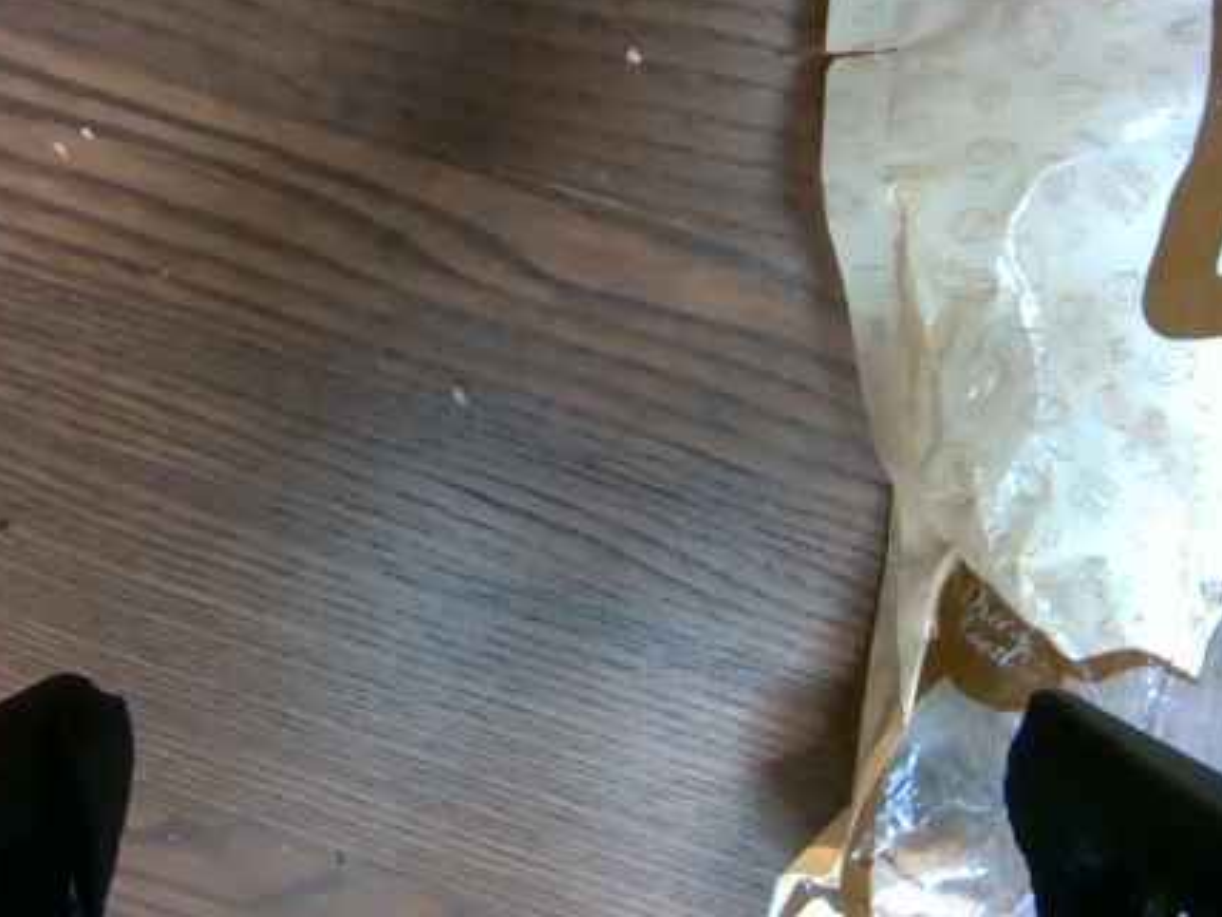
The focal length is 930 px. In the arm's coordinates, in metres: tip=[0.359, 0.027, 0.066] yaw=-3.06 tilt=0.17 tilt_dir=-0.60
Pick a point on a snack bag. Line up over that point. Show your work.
Snack bag: pixel (1146, 143)
Spot straight below the gripper: (610, 458)
Error right in the picture ≈ 0.066 m
Error up in the picture ≈ 0.057 m
Picture right, in the arm's axes = (cos(yaw), sin(yaw)) = (cos(-3.06), sin(-3.06)) = (-0.997, -0.082)
Picture up, in the arm's axes = (-sin(yaw), cos(yaw)) = (0.082, -0.997)
Move = error right × picture right + error up × picture up = 0.066 × (-0.997, -0.082) + 0.057 × (0.082, -0.997) = (-0.061, -0.062) m
New position = tip + move = (0.359, 0.027) + (-0.061, -0.062) = (0.298, -0.035) m
Distance to move = √((-0.061)² + (-0.062)²) = 0.087 m
Lined up before the move (within 0.02 m)? 0.087 ≥ 0.02, so no
